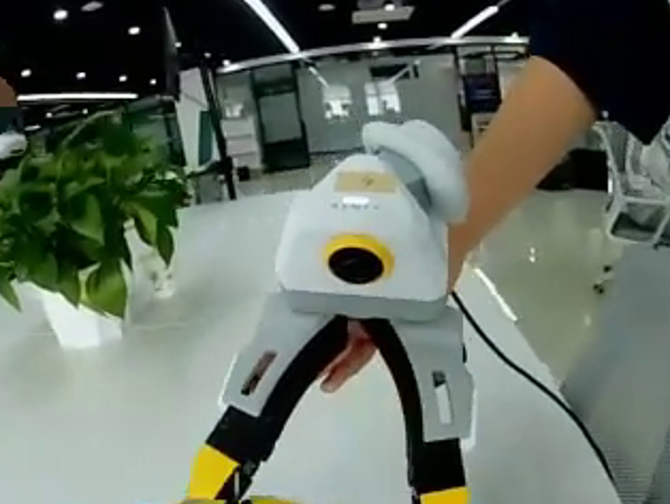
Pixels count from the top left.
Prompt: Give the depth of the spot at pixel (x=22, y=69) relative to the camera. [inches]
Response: around 151.5 inches

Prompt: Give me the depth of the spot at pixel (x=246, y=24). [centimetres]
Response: around 494.9 centimetres

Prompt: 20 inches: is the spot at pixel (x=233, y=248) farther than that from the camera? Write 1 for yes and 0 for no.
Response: 1

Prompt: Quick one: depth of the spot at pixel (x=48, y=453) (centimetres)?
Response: around 36.0 centimetres

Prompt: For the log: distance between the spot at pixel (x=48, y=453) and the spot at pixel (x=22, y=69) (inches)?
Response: around 204.7 inches

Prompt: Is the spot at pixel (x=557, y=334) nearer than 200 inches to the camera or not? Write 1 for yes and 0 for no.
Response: 1

